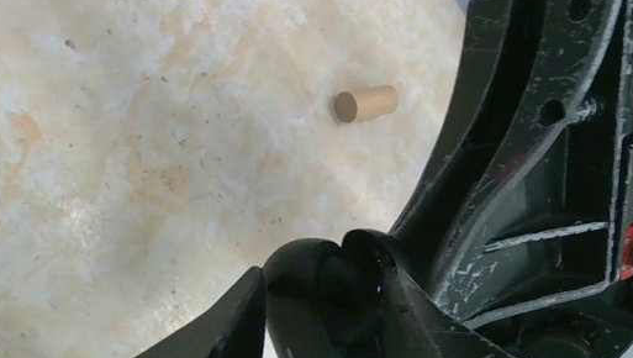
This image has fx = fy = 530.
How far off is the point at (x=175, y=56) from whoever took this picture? 0.350 meters.
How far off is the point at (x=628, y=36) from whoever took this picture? 0.161 meters.
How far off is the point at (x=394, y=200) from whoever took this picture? 0.448 meters.
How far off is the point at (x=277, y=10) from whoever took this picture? 0.412 meters.
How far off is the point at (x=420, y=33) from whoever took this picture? 0.518 meters.
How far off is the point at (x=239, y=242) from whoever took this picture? 0.350 meters.
